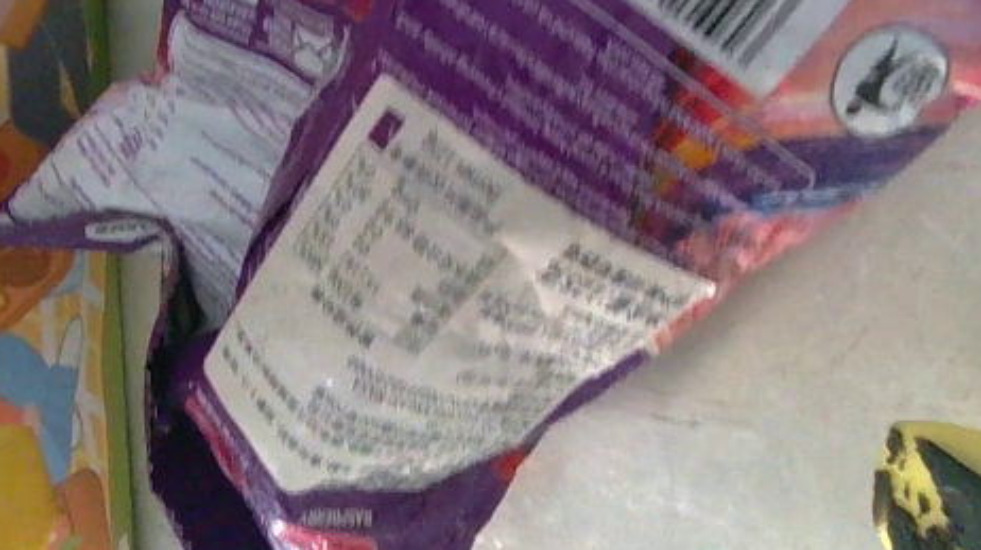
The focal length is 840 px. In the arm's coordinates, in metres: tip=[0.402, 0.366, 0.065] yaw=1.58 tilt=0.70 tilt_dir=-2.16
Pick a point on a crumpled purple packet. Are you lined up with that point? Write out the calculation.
Crumpled purple packet: at (497, 215)
Spot straight below the gripper: (543, 412)
Gap right in the image ≈ 0.004 m
Gap up in the image ≈ 0.029 m
Image right, in the arm's axes = (cos(yaw), sin(yaw)) = (cos(1.58), sin(1.58)) = (-0.009, 1.000)
Image up, in the arm's axes = (-sin(yaw), cos(yaw)) = (-1.000, -0.009)
Move = gap right × image right + gap up × image up = 0.004 × (-0.009, 1.000) + 0.029 × (-1.000, -0.009) = (-0.029, 0.004) m
New position = tip + move = (0.402, 0.366) + (-0.029, 0.004) = (0.373, 0.370) m
Distance to move = √((-0.029)² + 0.004²) = 0.029 m
Lined up (within 0.02 m)? 0.029 ≥ 0.02, so no
